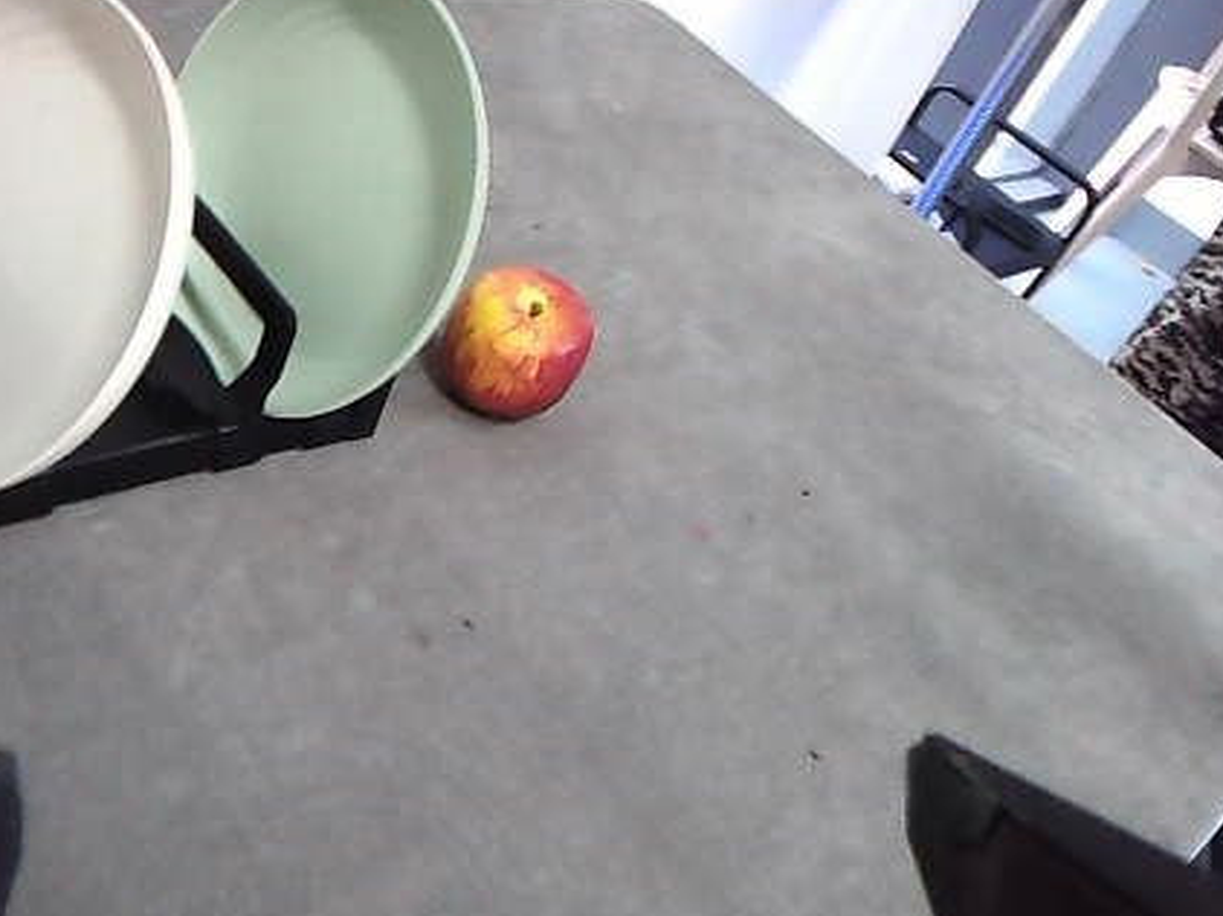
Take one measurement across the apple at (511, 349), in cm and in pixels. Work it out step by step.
Actual span ≈ 7.6 cm
Edge pixels: (481, 410), (550, 273)
Span in the image = √((550 - 481)² + (410 - 273)²) = 153 px
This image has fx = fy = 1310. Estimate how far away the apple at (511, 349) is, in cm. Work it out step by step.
Distance = focal length × actual span / span in the image = 1310 × 7.6 / 153 = 65.1 cm
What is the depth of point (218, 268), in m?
0.579
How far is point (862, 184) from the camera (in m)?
1.029
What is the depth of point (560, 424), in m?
0.687
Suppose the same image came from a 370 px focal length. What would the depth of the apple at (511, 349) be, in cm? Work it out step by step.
Distance = focal length × actual span / span in the image = 370 × 7.6 / 153 = 18.4 cm
